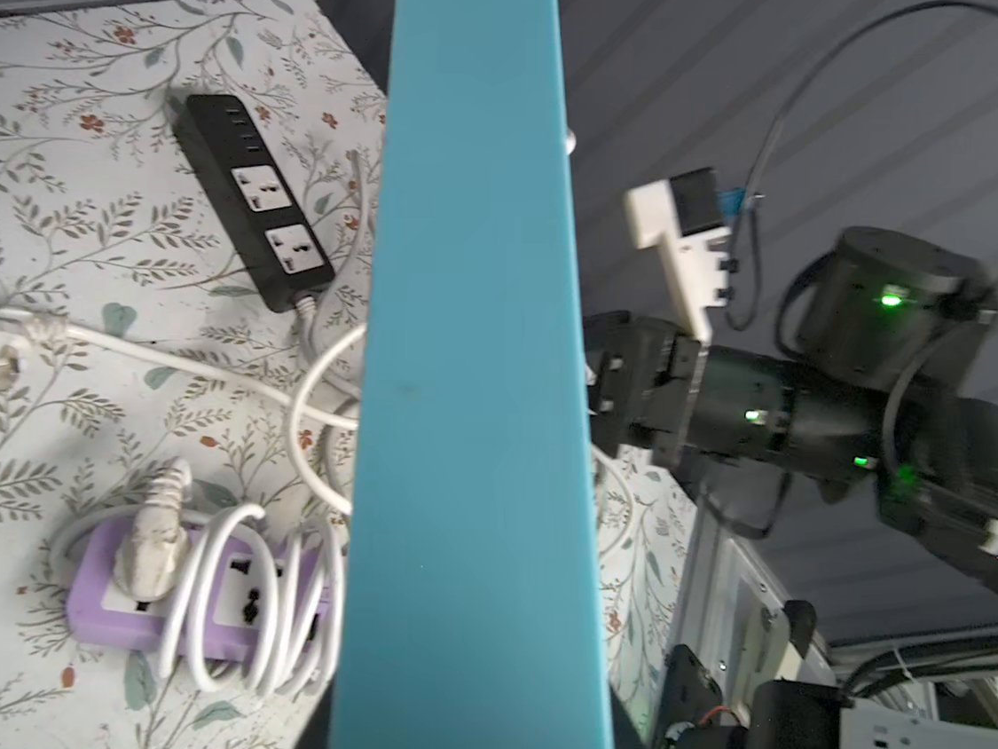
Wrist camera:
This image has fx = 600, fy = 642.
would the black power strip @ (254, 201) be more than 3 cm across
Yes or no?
Yes
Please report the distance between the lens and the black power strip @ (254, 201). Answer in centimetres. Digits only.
43
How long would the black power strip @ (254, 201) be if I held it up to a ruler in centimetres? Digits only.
16
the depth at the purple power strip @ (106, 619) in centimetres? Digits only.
27
